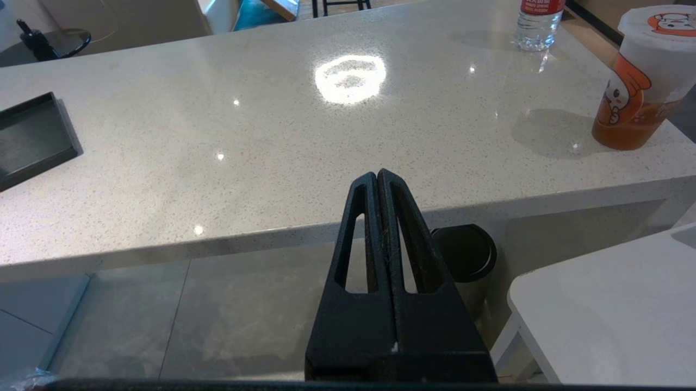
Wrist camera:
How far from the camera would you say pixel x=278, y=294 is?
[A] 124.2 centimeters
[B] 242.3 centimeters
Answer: A
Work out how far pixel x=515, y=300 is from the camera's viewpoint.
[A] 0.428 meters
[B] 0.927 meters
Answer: A
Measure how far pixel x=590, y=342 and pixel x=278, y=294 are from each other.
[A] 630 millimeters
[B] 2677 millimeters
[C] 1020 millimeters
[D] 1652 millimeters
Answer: C
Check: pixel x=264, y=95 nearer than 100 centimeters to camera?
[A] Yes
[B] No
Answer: A
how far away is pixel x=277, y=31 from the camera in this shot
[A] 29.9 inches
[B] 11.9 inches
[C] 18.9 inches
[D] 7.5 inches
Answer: A
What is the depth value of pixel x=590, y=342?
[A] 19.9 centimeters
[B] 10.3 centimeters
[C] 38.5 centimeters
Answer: C
